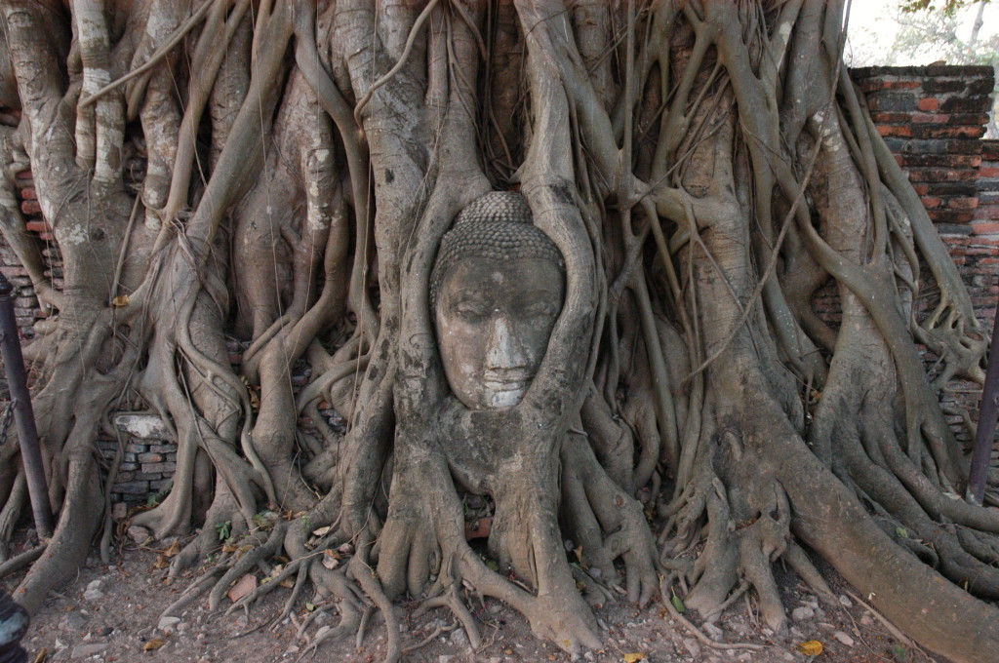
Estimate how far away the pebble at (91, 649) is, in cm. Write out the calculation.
Opposite edges: (71, 652), (107, 647)
Real size ≈ 14.5 cm
Size in the image = √((107 - 71)² + (652 - 647)²) = 36 px
Focal length ≈ 580 px
Distance = focal length · real size / size in the image = 580 · 14.5 / 36 = 233.6 cm
